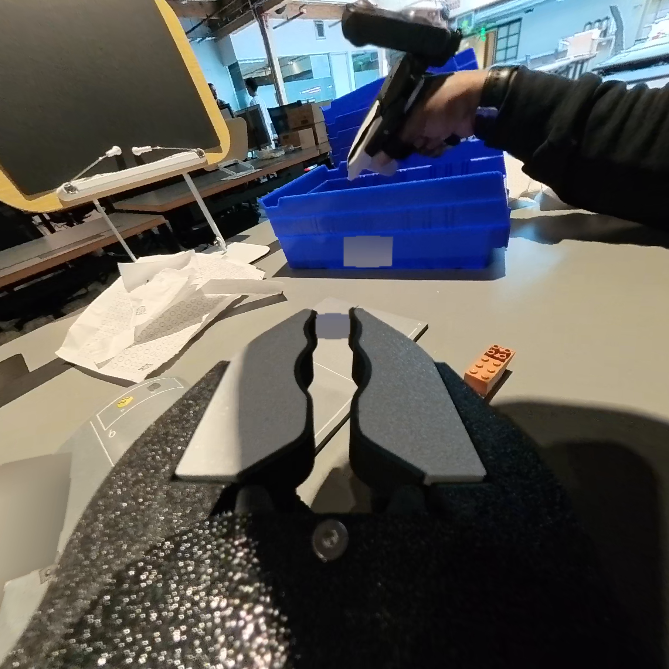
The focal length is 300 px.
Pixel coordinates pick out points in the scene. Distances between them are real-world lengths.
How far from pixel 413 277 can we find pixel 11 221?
274.9cm

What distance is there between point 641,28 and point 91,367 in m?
7.077

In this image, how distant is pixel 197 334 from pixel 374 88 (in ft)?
1.948

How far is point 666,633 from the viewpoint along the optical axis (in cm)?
11.0

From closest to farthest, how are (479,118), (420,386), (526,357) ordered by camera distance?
(420,386)
(526,357)
(479,118)

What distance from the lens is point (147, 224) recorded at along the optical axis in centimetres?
144.4

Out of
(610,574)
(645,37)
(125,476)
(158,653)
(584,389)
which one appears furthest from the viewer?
(645,37)

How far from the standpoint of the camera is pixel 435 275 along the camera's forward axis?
353 millimetres

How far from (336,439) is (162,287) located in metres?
0.282

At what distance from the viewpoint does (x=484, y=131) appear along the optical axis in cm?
35.5

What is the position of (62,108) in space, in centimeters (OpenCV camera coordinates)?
(-35.7, -29.8, 39.5)

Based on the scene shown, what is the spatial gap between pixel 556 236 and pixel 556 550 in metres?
0.427

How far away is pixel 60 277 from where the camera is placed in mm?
1446

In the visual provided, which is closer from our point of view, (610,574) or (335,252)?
(610,574)

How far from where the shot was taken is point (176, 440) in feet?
0.227

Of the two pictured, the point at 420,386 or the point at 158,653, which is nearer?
the point at 158,653

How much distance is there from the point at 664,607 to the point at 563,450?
6.7 cm

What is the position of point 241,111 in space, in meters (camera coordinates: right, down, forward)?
(-0.799, -1.935, 2.597)

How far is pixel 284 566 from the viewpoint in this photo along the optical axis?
4.6 cm

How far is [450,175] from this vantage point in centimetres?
45.2

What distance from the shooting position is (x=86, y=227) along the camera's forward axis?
168.3cm

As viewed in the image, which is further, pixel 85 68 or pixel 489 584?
pixel 85 68

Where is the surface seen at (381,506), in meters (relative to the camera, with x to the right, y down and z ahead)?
(0.026, 0.095, 0.163)
